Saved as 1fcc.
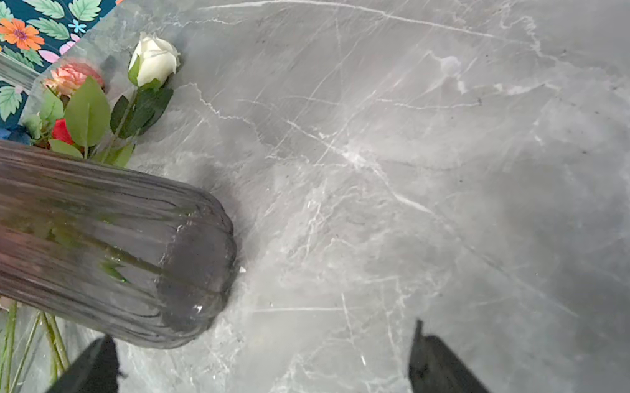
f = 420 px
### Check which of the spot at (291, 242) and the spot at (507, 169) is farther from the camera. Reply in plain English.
Out of the spot at (291, 242) and the spot at (507, 169), the one further from the camera is the spot at (291, 242).

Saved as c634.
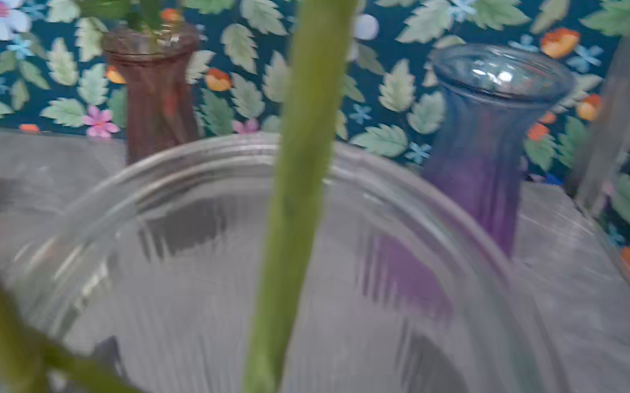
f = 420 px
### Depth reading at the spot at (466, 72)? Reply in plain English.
From the viewpoint of this photo, the spot at (466, 72) is 33.7 cm away.

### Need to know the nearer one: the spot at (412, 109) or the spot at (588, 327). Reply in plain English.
In the depth comparison of the spot at (412, 109) and the spot at (588, 327), the closer one is the spot at (588, 327).

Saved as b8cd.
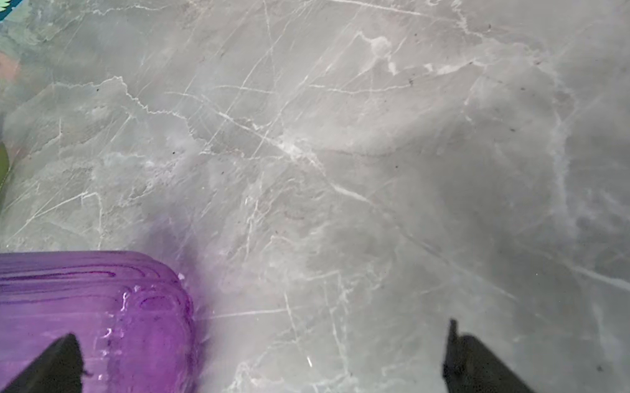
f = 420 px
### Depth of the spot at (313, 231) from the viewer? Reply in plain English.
In camera coordinates, the spot at (313, 231) has a depth of 22.4 cm.

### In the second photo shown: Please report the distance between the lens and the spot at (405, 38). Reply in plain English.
The spot at (405, 38) appears at a camera distance of 54.1 cm.

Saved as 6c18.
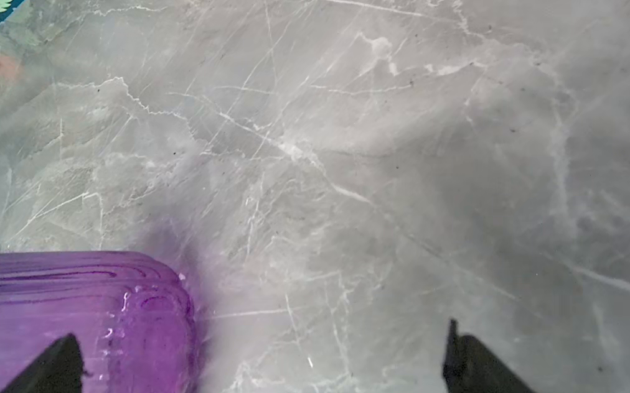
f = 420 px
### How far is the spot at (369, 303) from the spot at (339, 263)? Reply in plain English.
The segment joining the spot at (369, 303) and the spot at (339, 263) has a length of 2.1 cm.

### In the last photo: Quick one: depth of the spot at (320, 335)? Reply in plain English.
The distance between the lens and the spot at (320, 335) is 21.2 cm.

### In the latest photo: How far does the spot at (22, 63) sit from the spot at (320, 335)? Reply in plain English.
The real-world distance between the spot at (320, 335) and the spot at (22, 63) is approximately 54.5 cm.

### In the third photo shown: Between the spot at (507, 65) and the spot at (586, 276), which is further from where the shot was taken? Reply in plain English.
Measured from the camera, the farther of the spot at (586, 276) and the spot at (507, 65) is the spot at (507, 65).

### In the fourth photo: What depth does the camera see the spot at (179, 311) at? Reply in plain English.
The spot at (179, 311) is at a depth of 23.4 cm.

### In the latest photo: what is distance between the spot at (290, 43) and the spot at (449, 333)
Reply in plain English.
Straight-line distance, the spot at (290, 43) to the spot at (449, 333): 17.5 cm.

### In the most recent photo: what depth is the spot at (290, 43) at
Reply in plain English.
Relative to the camera, the spot at (290, 43) sits at a depth of 26.1 cm.

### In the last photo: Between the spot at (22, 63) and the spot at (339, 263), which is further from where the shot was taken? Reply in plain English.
Of the spot at (339, 263) and the spot at (22, 63), the one farther from the camera is the spot at (22, 63).

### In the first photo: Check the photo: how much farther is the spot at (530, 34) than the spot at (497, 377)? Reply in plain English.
How much farther the spot at (530, 34) is than the spot at (497, 377) from the camera: 2.9 cm.

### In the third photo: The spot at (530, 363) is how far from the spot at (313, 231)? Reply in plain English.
The real-world distance between the spot at (313, 231) and the spot at (530, 363) is approximately 10.0 cm.

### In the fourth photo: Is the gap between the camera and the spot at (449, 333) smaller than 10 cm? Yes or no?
No.

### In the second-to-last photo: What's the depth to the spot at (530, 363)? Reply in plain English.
In camera coordinates, the spot at (530, 363) has a depth of 16.9 cm.

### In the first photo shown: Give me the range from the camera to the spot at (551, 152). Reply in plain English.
Looking through the camera, the spot at (551, 152) is about 20.0 cm away.

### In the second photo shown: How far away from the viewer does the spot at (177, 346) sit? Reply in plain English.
The distance from the camera to the spot at (177, 346) is 14.0 cm.

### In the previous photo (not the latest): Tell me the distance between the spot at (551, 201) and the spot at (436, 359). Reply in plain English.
The spot at (436, 359) lies at a distance from the spot at (551, 201) of about 7.2 cm.

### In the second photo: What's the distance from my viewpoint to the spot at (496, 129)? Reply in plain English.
From the lens, the spot at (496, 129) is about 33.1 cm away.

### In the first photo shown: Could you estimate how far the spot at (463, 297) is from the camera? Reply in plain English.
The camera is separated from the spot at (463, 297) by 20.5 cm.

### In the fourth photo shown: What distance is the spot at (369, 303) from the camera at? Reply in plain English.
Looking through the camera, the spot at (369, 303) is about 20.3 cm away.

